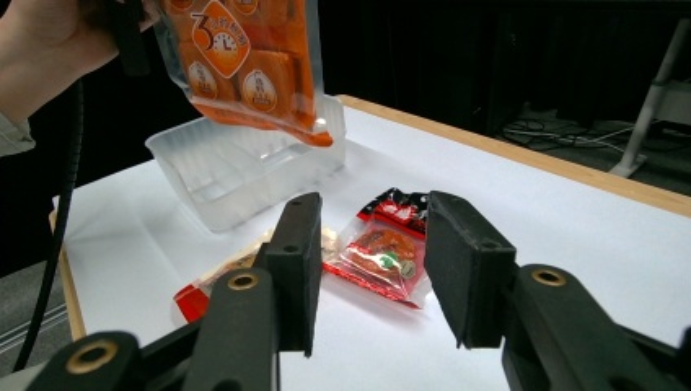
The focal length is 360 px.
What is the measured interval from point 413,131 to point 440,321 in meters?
0.361

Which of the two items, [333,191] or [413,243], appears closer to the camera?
[413,243]

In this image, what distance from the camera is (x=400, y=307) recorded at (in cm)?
30.6

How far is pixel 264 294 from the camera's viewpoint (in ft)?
0.213

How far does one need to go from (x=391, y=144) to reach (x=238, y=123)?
0.272 m

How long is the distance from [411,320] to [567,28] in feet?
6.821

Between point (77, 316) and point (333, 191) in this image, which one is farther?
point (333, 191)

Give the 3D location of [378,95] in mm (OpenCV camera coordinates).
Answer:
(165, -487, 1720)

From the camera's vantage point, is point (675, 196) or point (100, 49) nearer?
point (100, 49)

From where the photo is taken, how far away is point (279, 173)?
433 millimetres

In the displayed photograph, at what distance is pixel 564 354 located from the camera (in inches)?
1.92

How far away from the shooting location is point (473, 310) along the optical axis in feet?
0.245

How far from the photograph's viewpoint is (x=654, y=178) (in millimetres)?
1478

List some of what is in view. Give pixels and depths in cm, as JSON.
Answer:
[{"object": "red-and-black packet", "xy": [383, 251], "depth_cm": 33.3}]

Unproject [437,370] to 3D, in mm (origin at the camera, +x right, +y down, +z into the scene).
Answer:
(68, 128, 258)

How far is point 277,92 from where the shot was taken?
29.9 cm

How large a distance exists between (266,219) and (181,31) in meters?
0.217

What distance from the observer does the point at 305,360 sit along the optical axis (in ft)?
0.906
